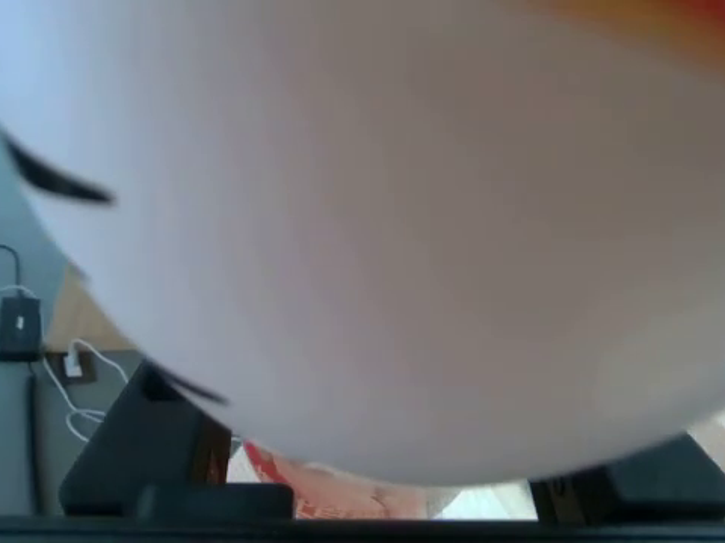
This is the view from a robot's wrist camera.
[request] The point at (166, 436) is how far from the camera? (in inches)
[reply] 2.8in.
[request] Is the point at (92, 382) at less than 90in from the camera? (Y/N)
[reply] Y.
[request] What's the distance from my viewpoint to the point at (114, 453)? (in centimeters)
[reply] 6.9cm.
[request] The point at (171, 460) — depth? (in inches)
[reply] 2.7in.
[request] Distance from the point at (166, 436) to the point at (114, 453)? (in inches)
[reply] 0.3in.
